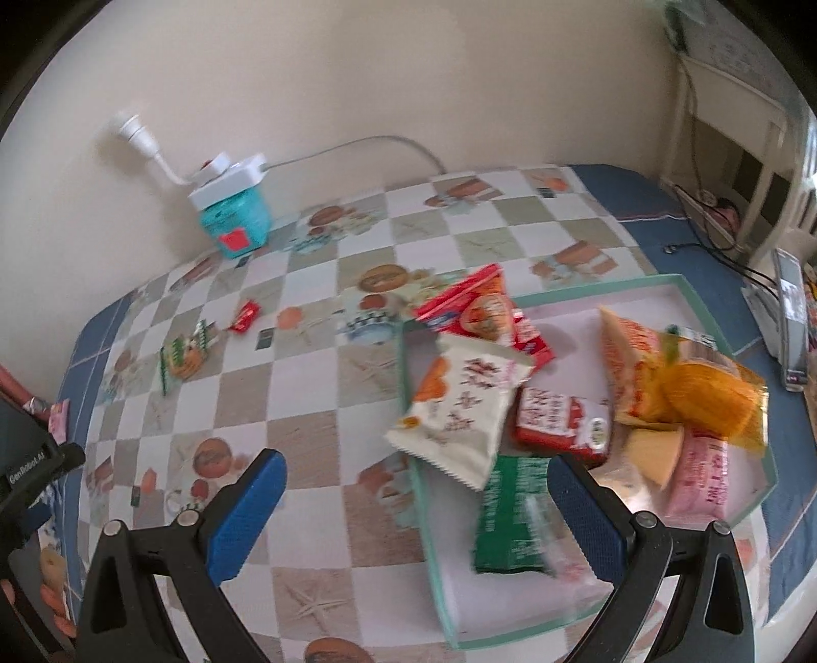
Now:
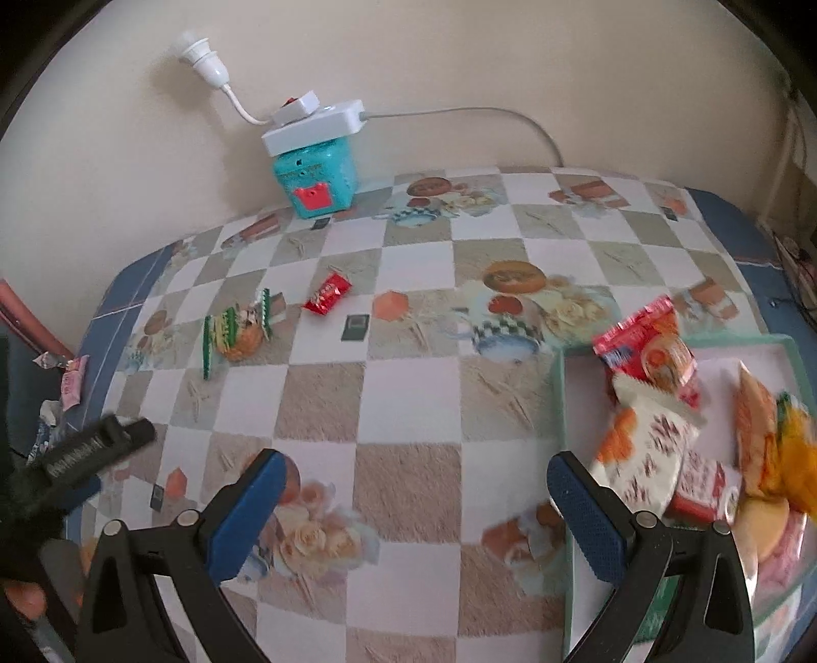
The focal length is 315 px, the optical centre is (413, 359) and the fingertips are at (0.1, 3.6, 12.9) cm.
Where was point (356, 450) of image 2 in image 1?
[267, 426]
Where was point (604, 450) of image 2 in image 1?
[421, 392]
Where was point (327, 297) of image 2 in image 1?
[244, 319]
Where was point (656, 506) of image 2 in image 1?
[484, 434]
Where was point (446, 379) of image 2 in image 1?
[327, 364]
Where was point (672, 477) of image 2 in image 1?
[497, 408]
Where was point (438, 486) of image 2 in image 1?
[323, 443]
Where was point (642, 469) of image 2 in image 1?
[460, 404]
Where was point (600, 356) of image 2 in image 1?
[424, 322]
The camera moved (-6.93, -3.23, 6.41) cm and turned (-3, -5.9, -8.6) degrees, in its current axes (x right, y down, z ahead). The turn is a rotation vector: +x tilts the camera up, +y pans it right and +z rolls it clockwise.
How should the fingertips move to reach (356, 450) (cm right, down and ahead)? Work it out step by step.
In image 1: (267, 426)
Lens distortion: small
With the camera's turn undone = (267, 426) rotated by (3, 5.9, 8.6) degrees = (299, 388)
Shift in y = 388 - 450 = -62 px
Pixels from centre = 388 - 359 = 29 px
Depth = (focal length * move down - pixels from centre * move ahead) / shift = (315 * (-3.23) - 29 * 6.41) / (-62) = (-1017.45 - 185.89) / (-62) = -1203.34 / (-62) = 19.4 cm
Right of the camera ≈ -3.7 cm
Down from the camera ≈ 5.9 cm
Offset = (right, down, depth) - fingertips = (-3.7, 5.9, 19.4) - (0.1, 3.6, 12.9) = (-3.8, 2.3, 6.5) cm
Is that point where the fingertips would close? no
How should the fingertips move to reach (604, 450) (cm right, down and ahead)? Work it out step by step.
In image 1: (421, 392)
Lens distortion: too large to triangulate
Depth by eye ≈ 12.6 cm
Right of the camera ≈ 9.1 cm
Down from the camera ≈ 4.4 cm
Offset = (right, down, depth) - fingertips = (9.1, 4.4, 12.6) - (0.1, 3.6, 12.9) = (9.0, 0.8, -0.3) cm
Is that point where the fingertips would close? no
